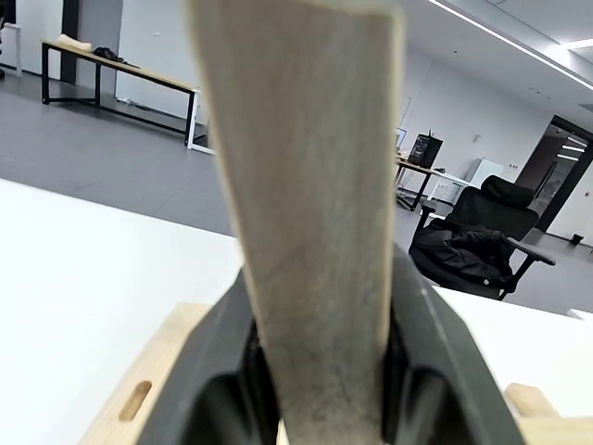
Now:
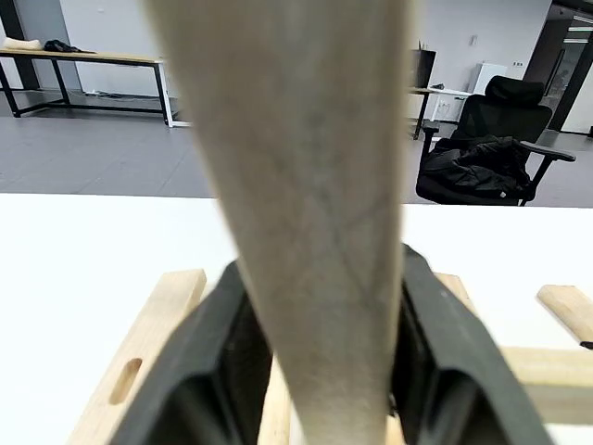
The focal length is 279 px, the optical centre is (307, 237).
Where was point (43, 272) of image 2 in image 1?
[60, 267]
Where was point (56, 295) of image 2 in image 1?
[70, 293]
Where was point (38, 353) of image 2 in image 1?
[44, 346]
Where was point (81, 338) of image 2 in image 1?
[86, 340]
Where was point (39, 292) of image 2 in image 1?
[53, 286]
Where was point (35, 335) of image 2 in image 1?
[44, 327]
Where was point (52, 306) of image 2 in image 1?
[64, 302]
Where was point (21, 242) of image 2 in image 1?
[44, 234]
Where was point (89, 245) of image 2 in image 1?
[107, 251]
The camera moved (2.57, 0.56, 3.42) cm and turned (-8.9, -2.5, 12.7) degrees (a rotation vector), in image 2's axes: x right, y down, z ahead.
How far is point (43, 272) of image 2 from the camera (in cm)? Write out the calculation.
Match in image 1: (60, 267)
Lens distortion: small
Corrected for the turn = (60, 267) rotated by (8.9, 2.5, -12.7) degrees = (92, 273)
Shift in x = 92 - 43 = 49 px
Pixels from centre = 92 - 307 = -215 px
Depth = (focal length * move right - pixels from centre * move ahead) / shift = (279 * 2.57 - (-215) * 3.42) / 49 = (717.03 - (-735.3)) / 49 = 1452.33 / 49 = 29.6 cm
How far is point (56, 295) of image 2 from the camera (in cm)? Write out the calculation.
Match in image 1: (70, 293)
Lens distortion: small
Corrected for the turn = (70, 293) rotated by (8.9, 2.5, -12.7) degrees = (109, 294)
Shift in x = 109 - 56 = 53 px
Pixels from centre = 109 - 307 = -198 px
Depth = (focal length * move right - pixels from centre * move ahead) / shift = (279 * 2.57 - (-198) * 3.42) / 53 = (717.03 - (-677.16)) / 53 = 1394.19 / 53 = 26.3 cm
